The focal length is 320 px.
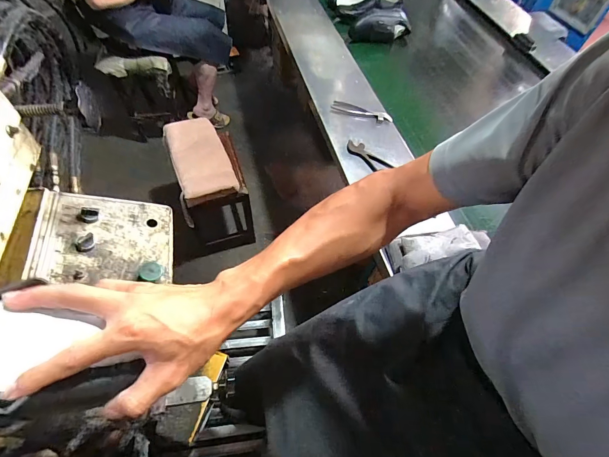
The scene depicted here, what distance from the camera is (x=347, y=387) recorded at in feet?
1.693

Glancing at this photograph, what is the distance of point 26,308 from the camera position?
0.891 feet

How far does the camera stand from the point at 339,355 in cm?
53.7

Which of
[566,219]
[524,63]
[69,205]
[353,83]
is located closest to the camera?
[566,219]

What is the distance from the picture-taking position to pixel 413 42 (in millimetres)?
1340

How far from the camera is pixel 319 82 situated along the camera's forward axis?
3.754 ft

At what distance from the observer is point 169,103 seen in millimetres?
1794

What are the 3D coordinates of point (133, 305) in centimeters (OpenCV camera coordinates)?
(-14.7, 6.6, 27.2)

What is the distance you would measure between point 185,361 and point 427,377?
39.7cm

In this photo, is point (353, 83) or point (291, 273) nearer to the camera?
point (291, 273)

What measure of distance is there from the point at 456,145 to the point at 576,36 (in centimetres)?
263.5

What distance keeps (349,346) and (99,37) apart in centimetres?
165.4

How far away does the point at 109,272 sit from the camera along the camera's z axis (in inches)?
23.09

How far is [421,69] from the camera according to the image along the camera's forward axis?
1283 millimetres

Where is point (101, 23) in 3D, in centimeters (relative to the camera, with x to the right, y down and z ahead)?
(-86.0, -87.2, 134.9)

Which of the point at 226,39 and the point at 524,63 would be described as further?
the point at 226,39

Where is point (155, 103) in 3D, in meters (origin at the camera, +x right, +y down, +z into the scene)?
(-0.818, -0.684, 1.746)

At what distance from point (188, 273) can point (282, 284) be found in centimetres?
147.8

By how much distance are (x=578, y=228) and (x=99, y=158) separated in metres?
1.791

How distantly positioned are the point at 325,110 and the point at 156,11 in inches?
37.69

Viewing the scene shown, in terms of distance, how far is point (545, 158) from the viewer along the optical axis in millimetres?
249

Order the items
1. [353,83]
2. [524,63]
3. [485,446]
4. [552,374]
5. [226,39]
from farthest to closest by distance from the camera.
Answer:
1. [226,39]
2. [524,63]
3. [353,83]
4. [485,446]
5. [552,374]

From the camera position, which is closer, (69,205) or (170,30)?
(69,205)
